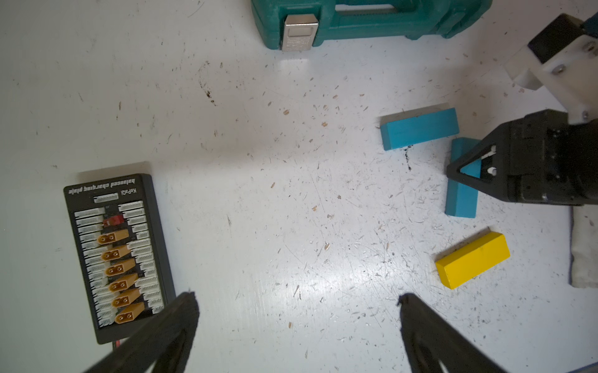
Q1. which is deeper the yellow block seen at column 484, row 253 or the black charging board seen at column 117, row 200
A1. That's the yellow block.

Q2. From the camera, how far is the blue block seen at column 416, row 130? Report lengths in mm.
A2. I'd say 241mm.

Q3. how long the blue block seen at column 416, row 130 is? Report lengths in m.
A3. It comes to about 0.092m.

